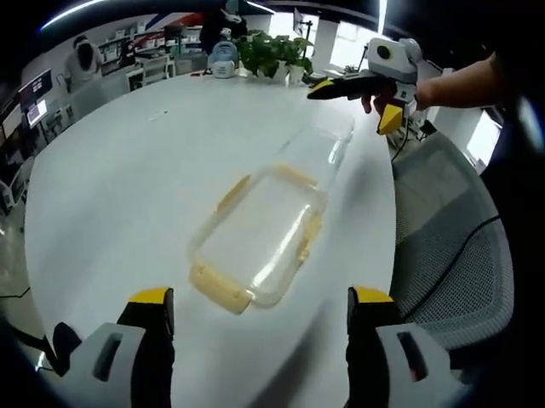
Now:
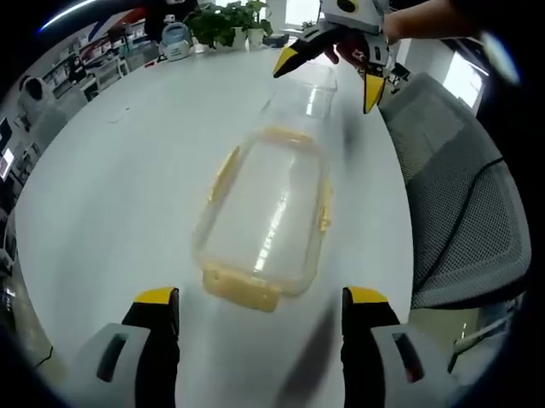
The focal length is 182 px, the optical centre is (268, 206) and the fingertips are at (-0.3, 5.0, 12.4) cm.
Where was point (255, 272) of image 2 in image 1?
[235, 277]
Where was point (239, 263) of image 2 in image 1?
[224, 267]
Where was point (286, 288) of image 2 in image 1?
[257, 298]
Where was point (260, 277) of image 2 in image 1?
[237, 282]
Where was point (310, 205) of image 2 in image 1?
[298, 237]
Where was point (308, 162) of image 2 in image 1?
[308, 202]
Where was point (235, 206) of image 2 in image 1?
[235, 222]
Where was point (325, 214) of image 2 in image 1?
[307, 246]
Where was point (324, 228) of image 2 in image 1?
[303, 257]
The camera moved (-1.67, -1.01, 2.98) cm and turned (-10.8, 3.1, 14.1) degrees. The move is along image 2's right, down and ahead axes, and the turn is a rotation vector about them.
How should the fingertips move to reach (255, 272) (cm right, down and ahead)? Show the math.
In image 1: (235, 277)
Lens distortion: too large to triangulate
Estimated depth ≈ 14.5 cm
Right of the camera ≈ -1.1 cm
Down from the camera ≈ 5.6 cm
From the fingertips = (right, down, depth) - fingertips = (-1.1, 5.6, 14.5) - (-0.3, 5.0, 12.4) = (-0.8, 0.6, 2.1) cm
Between the fingers? no
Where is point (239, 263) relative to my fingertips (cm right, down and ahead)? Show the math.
In image 1: (224, 267)
Lens distortion: too large to triangulate
Estimated depth ≈ 14.8 cm
Right of the camera ≈ -2.5 cm
Down from the camera ≈ 4.9 cm
From the fingertips = (right, down, depth) - fingertips = (-2.5, 4.9, 14.8) - (-0.3, 5.0, 12.4) = (-2.2, -0.1, 2.4) cm
Between the fingers? no
